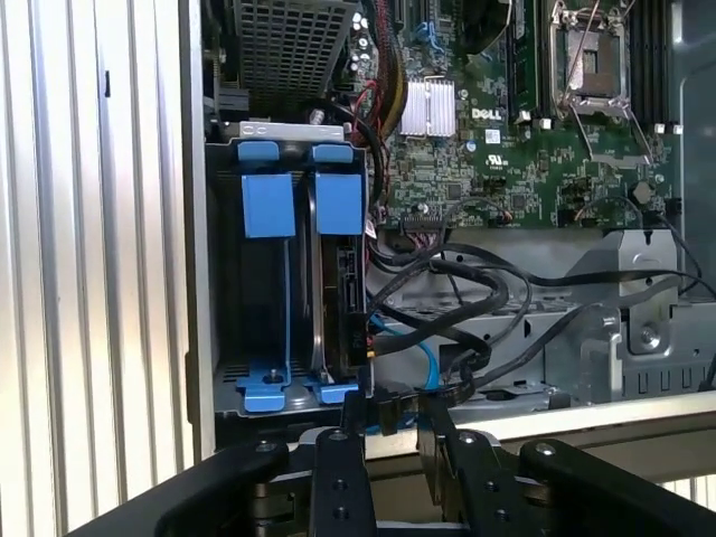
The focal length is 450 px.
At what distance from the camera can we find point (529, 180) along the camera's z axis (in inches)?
14.52

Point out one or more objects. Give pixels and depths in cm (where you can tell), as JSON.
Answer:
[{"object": "small black wire connector", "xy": [386, 411]}, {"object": "disk", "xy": [341, 286], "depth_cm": 19.6}, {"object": "blue wire", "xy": [433, 374]}]

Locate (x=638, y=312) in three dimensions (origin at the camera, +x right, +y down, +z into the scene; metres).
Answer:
(0.191, 0.026, 0.298)

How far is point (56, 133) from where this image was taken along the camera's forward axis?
30.6cm

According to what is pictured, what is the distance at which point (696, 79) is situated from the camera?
38.8 cm

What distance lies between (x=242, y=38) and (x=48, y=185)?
0.632ft

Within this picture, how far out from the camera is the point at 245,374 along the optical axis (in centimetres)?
23.4

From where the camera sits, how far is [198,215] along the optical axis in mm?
167

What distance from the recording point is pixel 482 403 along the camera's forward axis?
0.238 metres

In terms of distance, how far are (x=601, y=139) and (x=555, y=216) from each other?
3.28 inches

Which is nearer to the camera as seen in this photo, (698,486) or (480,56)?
(480,56)

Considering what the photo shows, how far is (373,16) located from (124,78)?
0.188 metres

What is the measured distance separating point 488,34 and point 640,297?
19.9cm

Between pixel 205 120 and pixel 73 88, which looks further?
pixel 73 88

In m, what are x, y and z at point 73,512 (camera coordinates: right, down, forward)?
(-0.199, 0.167, 0.307)

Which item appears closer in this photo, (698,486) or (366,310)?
(366,310)

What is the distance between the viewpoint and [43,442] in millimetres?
301

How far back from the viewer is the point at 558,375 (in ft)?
0.878
